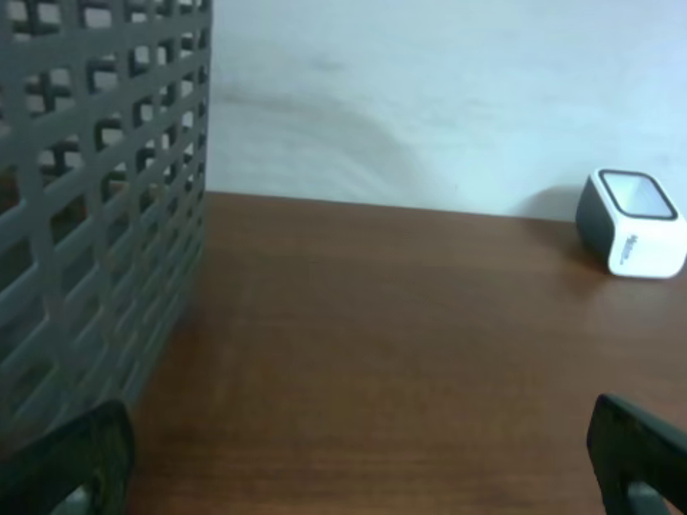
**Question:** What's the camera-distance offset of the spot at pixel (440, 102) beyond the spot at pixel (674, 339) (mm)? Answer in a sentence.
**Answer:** The spot at pixel (440, 102) is 158 millimeters farther back.

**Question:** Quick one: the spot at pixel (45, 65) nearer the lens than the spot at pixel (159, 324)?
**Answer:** yes

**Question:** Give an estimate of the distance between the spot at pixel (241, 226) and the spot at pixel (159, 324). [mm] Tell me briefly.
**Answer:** approx 232 millimeters

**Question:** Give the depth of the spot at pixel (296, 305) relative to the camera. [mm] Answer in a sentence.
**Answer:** It's roughly 418 millimeters from the lens.

